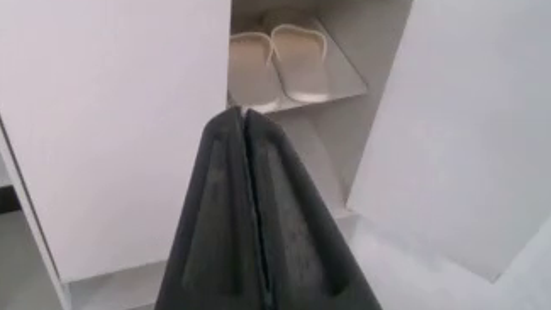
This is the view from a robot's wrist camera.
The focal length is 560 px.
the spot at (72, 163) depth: 606 mm
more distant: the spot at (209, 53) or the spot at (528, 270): the spot at (528, 270)
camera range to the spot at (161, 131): 618 mm
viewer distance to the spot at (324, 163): 963 mm
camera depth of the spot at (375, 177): 830 mm
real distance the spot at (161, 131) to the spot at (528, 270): 725 mm
